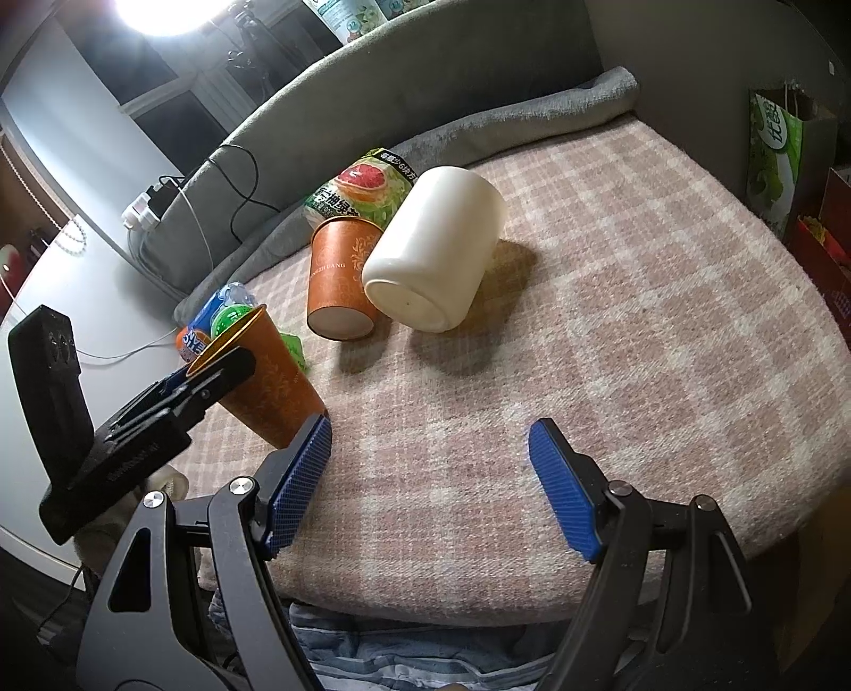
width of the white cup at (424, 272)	7 cm.
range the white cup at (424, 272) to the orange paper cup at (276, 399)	12 cm.
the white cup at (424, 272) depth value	17 cm.
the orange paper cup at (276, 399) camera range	18 cm.
